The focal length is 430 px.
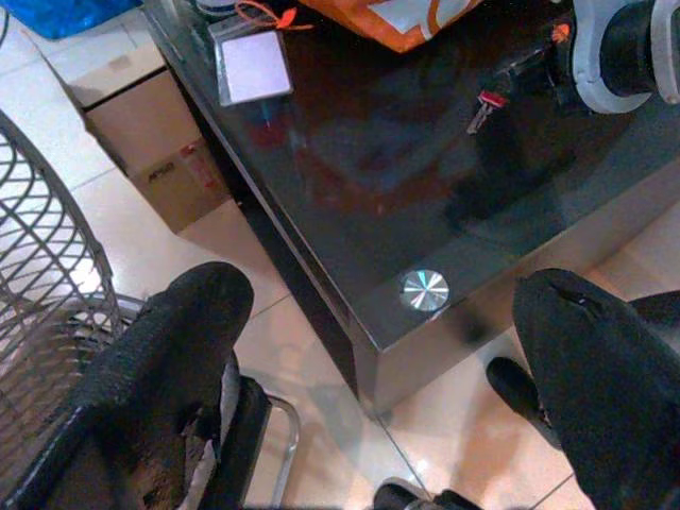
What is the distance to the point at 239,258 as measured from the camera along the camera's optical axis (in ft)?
2.886

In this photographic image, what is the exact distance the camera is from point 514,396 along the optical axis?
69.1cm

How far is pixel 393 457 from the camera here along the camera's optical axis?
70.0 centimetres

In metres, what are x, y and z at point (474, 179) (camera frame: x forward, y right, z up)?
(0.324, 0.100, 0.061)

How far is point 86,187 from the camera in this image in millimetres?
920

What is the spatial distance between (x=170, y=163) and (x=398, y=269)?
2.062 feet

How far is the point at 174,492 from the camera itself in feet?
0.227

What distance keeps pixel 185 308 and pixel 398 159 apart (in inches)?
11.17

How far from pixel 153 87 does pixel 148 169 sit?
6.69 inches

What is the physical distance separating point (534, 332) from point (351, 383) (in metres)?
0.695

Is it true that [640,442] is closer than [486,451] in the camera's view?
Yes

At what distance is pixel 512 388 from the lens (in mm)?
696

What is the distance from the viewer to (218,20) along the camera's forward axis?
1.351ft

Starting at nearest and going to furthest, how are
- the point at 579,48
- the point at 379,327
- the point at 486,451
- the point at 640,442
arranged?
the point at 640,442 < the point at 579,48 < the point at 379,327 < the point at 486,451

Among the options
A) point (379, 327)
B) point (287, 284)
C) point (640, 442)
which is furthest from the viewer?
point (287, 284)

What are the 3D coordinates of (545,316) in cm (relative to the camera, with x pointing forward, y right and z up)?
(8.7, 4.1, -1.1)

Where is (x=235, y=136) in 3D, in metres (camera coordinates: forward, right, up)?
(0.362, -0.090, 0.104)

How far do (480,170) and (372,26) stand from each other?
0.492 ft

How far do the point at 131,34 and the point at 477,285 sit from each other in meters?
1.247

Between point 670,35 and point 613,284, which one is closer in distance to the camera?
point 670,35

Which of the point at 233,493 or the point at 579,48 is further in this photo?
the point at 233,493

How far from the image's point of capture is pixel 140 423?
60 mm

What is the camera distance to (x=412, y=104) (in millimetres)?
356
